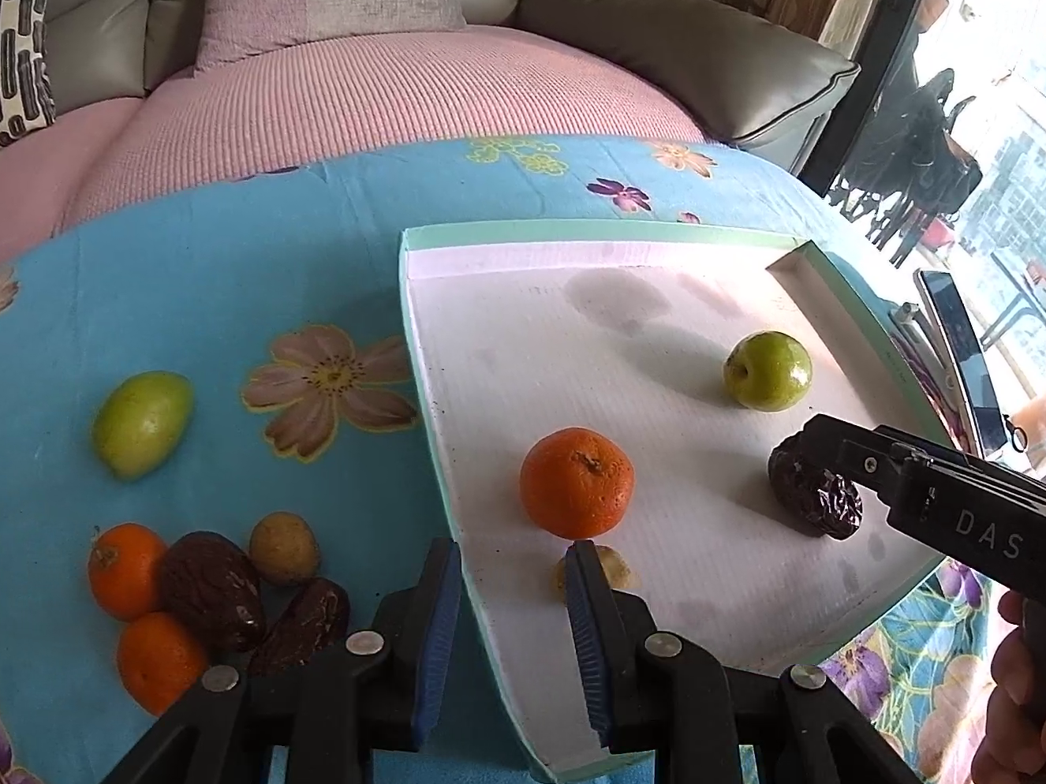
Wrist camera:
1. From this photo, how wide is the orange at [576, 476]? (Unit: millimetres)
38 mm.
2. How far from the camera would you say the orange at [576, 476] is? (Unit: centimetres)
15.3 cm.
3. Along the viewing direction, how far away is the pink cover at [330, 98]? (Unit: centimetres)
36.2 cm.
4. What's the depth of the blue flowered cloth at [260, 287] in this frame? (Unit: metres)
0.223 m.
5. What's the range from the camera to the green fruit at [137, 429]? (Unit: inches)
5.8 in.
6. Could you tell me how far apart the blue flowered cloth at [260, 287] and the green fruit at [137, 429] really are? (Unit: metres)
0.107 m.
